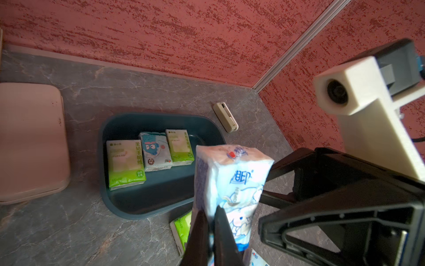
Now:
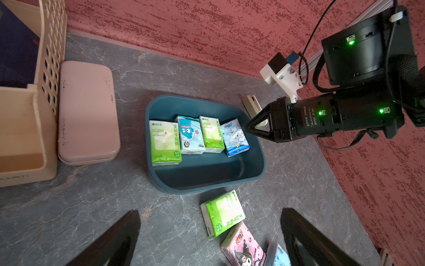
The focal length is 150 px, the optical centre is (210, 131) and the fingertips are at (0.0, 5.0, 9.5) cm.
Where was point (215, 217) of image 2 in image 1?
[184, 234]
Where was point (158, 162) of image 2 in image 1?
[118, 185]
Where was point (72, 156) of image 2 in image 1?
[7, 195]
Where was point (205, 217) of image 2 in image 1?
[175, 236]
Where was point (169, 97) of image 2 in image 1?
[128, 114]
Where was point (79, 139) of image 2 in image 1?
[15, 174]
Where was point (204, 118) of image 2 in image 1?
[170, 130]
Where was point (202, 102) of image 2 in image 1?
[166, 116]
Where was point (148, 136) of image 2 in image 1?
[104, 158]
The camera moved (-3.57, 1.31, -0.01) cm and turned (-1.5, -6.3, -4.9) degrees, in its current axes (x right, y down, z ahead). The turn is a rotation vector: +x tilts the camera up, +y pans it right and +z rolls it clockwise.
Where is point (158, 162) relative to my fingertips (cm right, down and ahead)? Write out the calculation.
Match in image 1: (118, 185)
Lens distortion: small
Without the rotation = (118, 185) rotated by (1.5, 6.3, 4.9) degrees = (136, 171)
Shift in x = 136 - 158 = -22 px
Pixels from centre = 136 - 210 = -74 px
Depth = (focal length * move right - pixels from centre * move ahead) / shift = (150 * (-3.57) - (-74) * (-0.01)) / (-22) = (-535.5 - 0.74) / (-22) = -536.24 / (-22) = 24.4 cm
Right of the camera ≈ -8.5 cm
Down from the camera ≈ 4.7 cm
Offset = (right, down, depth) - fingertips = (-8.5, 4.7, 24.4) - (0.0, 5.0, 9.5) = (-8.5, -0.3, 14.9) cm
Between the fingers? no
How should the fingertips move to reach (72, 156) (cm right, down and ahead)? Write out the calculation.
Match in image 1: (7, 195)
Lens distortion: small
Without the rotation = (7, 195) rotated by (1.5, 6.3, 4.9) degrees = (45, 168)
Shift in x = 45 - 72 = -27 px
Pixels from centre = 45 - 210 = -165 px
Depth = (focal length * move right - pixels from centre * move ahead) / shift = (150 * (-3.57) - (-165) * (-0.01)) / (-27) = (-535.5 - 1.65) / (-27) = -537.15 / (-27) = 19.9 cm
Right of the camera ≈ -18.4 cm
Down from the camera ≈ 3.1 cm
Offset = (right, down, depth) - fingertips = (-18.4, 3.1, 19.9) - (0.0, 5.0, 9.5) = (-18.4, -1.9, 10.4) cm
Between the fingers? no
